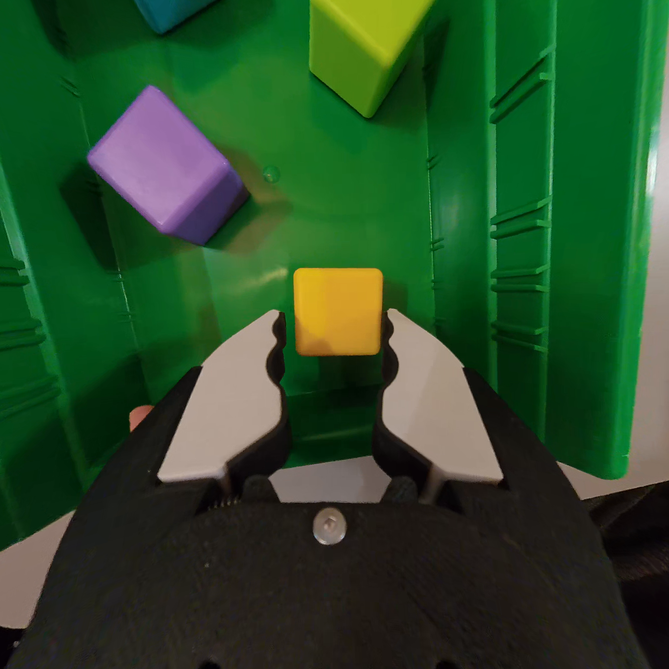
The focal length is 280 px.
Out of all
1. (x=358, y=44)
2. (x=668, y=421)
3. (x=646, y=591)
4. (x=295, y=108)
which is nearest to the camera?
(x=358, y=44)

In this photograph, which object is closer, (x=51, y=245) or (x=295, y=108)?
(x=51, y=245)

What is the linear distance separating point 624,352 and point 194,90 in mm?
215

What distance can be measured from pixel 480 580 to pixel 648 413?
27.0 centimetres

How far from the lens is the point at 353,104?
5.88 inches

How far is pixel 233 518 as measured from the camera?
0.166 feet

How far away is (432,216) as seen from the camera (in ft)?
0.545

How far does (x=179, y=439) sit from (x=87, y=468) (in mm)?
98

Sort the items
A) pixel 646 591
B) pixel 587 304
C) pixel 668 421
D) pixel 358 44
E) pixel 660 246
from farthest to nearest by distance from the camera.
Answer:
pixel 646 591
pixel 668 421
pixel 660 246
pixel 358 44
pixel 587 304

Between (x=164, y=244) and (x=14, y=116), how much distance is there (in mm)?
66

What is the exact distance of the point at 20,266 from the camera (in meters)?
0.107

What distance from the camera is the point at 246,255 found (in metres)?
0.162

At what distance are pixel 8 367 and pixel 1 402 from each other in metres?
0.012

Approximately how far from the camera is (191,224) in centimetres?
12.8

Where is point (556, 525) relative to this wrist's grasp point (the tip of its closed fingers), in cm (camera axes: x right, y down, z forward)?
(4.4, 4.6, -9.1)

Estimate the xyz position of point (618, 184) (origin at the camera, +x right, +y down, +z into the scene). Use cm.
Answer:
(7.9, -4.2, 7.8)

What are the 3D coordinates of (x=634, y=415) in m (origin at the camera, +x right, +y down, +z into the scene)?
(0.223, 0.060, 0.209)

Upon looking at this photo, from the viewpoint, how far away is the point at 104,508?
0.183 ft

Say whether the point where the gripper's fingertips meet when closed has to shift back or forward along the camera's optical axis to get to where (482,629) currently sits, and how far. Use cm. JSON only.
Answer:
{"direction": "back", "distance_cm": 10.5}

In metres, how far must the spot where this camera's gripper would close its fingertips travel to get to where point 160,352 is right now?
0.105

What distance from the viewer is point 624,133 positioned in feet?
0.248

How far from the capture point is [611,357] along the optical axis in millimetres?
86

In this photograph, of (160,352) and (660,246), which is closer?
(160,352)

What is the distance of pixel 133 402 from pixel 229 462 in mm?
128

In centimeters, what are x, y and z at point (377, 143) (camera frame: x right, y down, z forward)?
(2.5, -10.8, 15.9)

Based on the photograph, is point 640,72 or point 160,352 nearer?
point 640,72

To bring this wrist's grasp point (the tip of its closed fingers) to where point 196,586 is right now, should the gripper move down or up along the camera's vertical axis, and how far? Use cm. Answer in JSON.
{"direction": "down", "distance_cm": 4.8}
